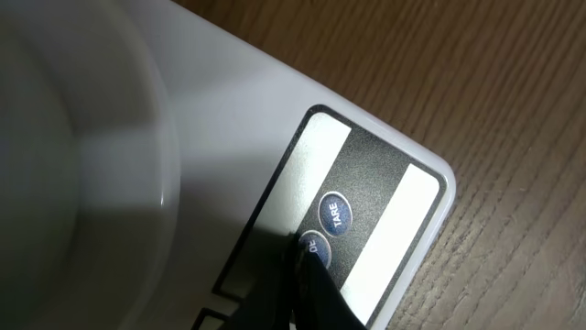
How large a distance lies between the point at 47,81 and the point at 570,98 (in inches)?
7.18

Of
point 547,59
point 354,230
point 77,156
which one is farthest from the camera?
point 547,59

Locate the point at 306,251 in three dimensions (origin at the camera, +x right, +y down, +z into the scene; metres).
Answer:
(0.003, 0.028, 0.095)

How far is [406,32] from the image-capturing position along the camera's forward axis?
0.381 feet

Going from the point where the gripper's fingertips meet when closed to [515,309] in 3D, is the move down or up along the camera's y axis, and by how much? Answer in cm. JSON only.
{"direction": "down", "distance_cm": 2.7}

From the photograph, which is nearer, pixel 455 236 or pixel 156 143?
pixel 156 143

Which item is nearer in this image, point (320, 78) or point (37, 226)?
point (37, 226)

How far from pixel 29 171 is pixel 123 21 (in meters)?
0.046

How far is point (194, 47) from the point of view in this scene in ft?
0.292

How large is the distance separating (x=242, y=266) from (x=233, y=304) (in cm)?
1.3

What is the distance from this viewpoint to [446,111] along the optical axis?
11.8cm

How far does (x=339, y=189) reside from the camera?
97 millimetres

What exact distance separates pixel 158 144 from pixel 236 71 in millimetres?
32

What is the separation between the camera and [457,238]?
12.0 centimetres

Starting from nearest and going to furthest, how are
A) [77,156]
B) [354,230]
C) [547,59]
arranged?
[77,156] → [354,230] → [547,59]

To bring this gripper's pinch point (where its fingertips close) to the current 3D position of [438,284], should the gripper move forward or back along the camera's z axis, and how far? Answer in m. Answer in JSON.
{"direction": "forward", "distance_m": 0.025}

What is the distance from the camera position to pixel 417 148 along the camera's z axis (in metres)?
0.101

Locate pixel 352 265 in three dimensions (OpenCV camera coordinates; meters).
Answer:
(0.020, 0.034, 0.101)

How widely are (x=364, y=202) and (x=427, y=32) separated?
0.073m

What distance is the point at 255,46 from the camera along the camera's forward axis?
4.43 inches

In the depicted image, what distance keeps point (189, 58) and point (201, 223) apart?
1.97 inches

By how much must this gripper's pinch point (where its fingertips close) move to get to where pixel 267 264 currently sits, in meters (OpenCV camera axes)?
(-0.008, -0.002, 0.000)

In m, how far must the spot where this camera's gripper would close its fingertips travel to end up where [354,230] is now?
0.024

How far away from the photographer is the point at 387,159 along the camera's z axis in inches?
3.90

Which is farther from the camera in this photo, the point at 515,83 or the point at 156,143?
the point at 515,83

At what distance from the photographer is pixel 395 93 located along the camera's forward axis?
0.117 m

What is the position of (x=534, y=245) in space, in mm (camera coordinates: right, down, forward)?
(100, 33, 123)
